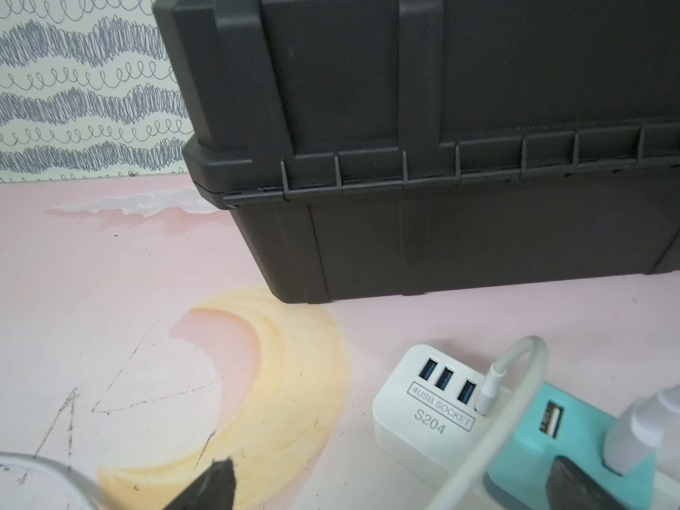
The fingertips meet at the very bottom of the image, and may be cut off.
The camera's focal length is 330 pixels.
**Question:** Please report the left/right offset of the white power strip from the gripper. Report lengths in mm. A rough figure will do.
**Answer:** 19 millimeters right.

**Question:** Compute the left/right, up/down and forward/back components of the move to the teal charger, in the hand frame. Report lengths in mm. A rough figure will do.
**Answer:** 54 millimeters right, then 6 millimeters up, then 11 millimeters forward.

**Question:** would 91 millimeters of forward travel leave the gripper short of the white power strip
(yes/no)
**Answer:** No.

